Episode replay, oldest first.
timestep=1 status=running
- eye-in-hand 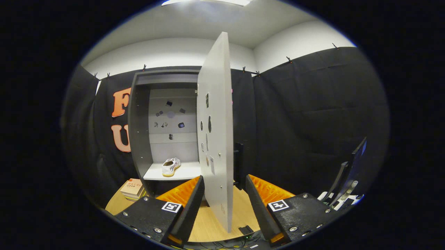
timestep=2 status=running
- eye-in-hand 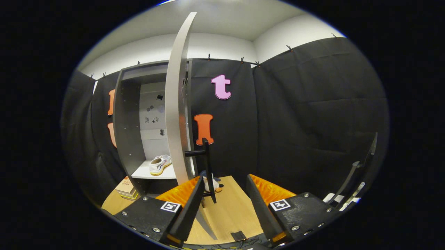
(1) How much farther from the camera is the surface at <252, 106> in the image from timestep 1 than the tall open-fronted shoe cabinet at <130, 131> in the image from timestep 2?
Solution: 75.1 cm.
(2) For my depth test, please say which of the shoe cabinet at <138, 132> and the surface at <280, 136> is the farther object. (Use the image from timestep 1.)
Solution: The surface at <280, 136>.
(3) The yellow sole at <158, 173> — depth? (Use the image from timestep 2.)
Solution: About 43.0 cm.
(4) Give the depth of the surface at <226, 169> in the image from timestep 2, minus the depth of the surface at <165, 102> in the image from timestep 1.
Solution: 38.5 cm.
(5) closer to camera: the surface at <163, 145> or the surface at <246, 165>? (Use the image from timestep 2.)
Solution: The surface at <163, 145>.
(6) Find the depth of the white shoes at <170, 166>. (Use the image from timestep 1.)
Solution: About 51.4 cm.
